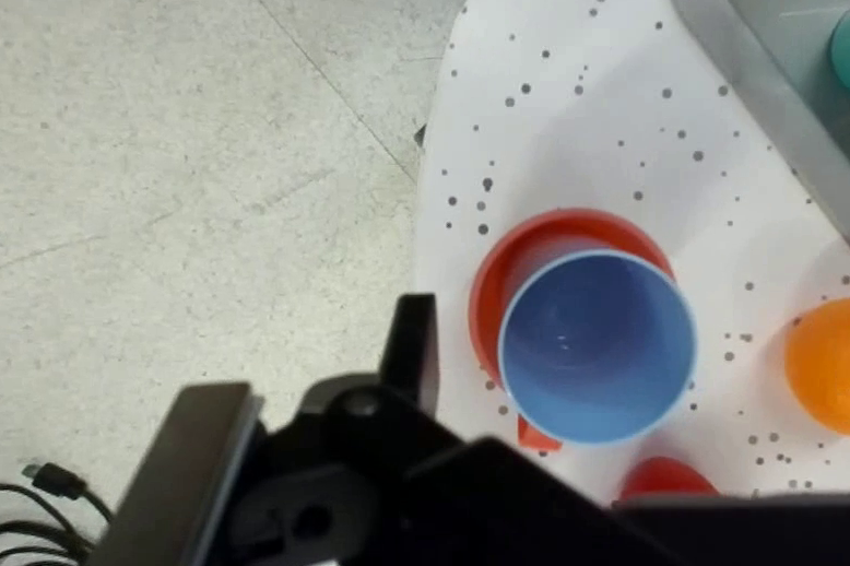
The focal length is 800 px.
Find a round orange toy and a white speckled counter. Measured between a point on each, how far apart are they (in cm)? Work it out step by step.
Round orange toy: pixel (835, 369), depth ≈ 24.0 cm
White speckled counter: pixel (588, 109), depth ≈ 25.7 cm
Offset across the image ≈ 10.8 cm
Depth offset = 25.7 − 24.0 = 1.7 cm
Distance = √(offset across the image² + depth offset²) = √(10.8² + 1.7²) = 10.9 cm
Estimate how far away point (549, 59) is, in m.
0.254
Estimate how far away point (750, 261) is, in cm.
26.7
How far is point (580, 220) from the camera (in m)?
0.230
